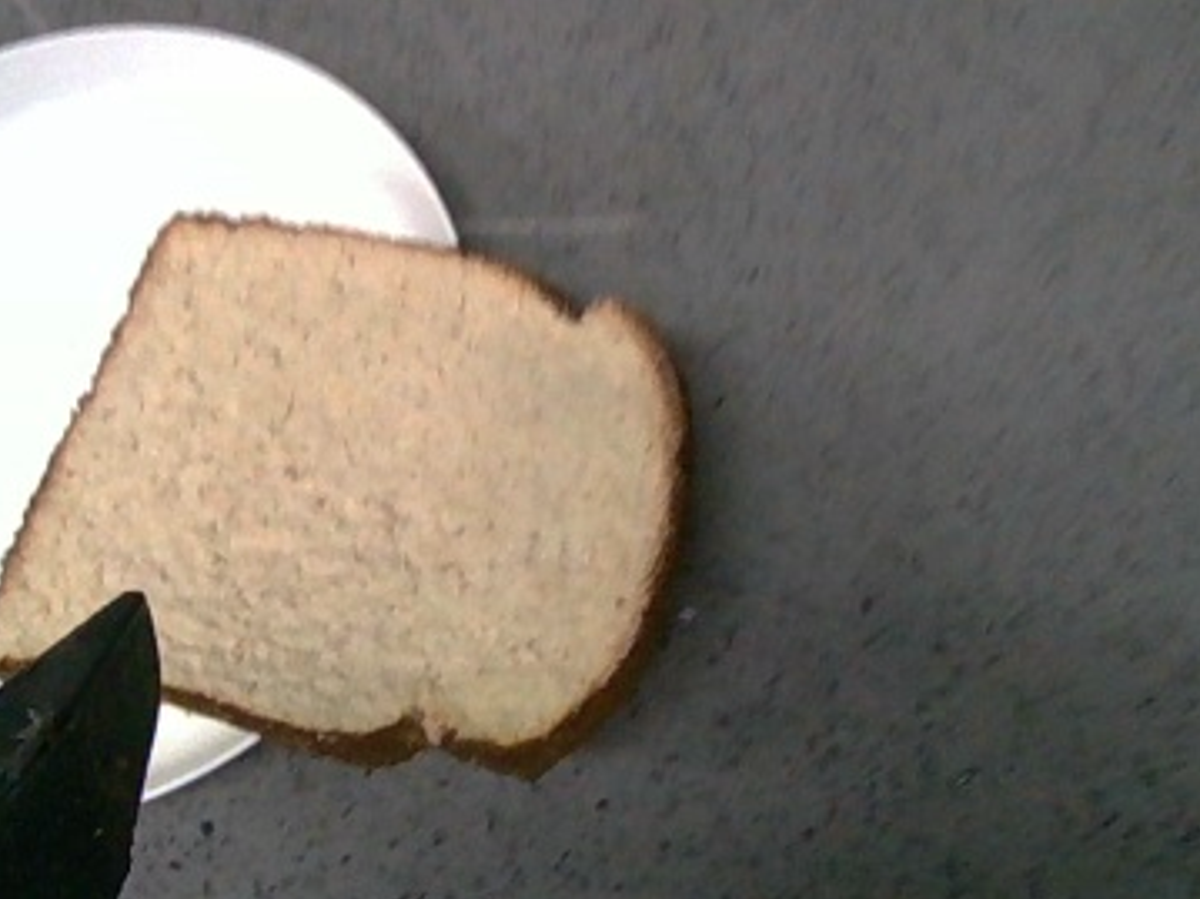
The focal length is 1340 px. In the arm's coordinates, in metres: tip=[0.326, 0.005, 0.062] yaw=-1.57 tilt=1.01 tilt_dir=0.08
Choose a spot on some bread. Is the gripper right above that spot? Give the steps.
Bread: at (382, 476)
Where the gripper would land: (725, 873)
Gap right in the image ≈ -0.064 m
Gap up in the image ≈ 0.069 m
Image right, in the arm's axes = (cos(yaw), sin(yaw)) = (cos(-1.57), sin(-1.57)) = (0.001, -1.000)
Image up, in the arm's axes = (-sin(yaw), cos(yaw)) = (1.000, 0.001)
Move = gap right · image right + gap up · image up = -0.064 · (0.001, -1.000) + 0.069 · (1.000, 0.001) = (0.069, 0.064) m
Goal = tip + move = (0.326, 0.005) + (0.069, 0.064) = (0.395, 0.069) m
Length of the move = √(0.069² + 0.064²) = 0.094 m
Lined up (within 0.02 m)? 0.094 ≥ 0.02, so no
